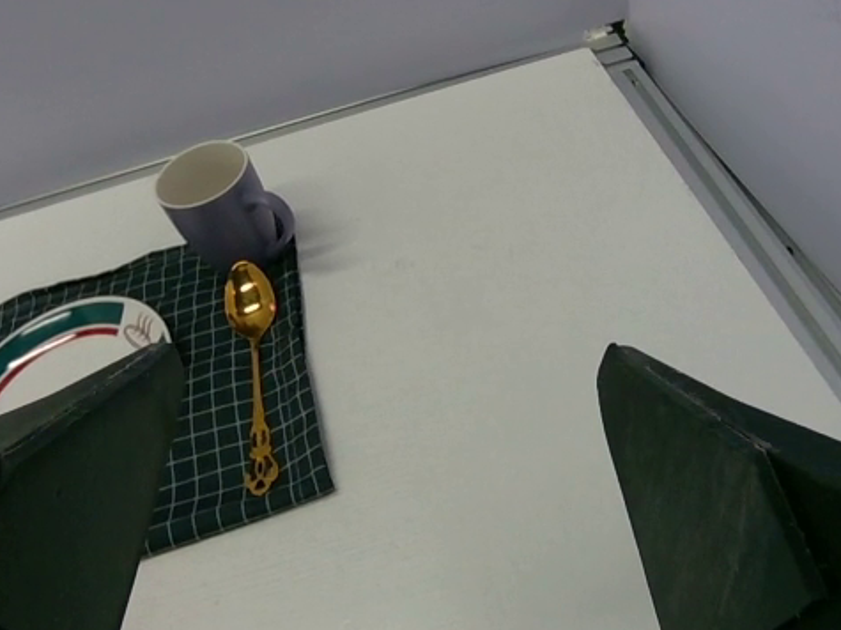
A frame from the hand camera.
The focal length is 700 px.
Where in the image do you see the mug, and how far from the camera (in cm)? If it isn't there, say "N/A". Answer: (x=215, y=206), 52.6 cm
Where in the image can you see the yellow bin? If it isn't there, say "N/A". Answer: N/A
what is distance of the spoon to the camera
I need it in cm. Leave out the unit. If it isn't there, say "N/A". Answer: 53.7
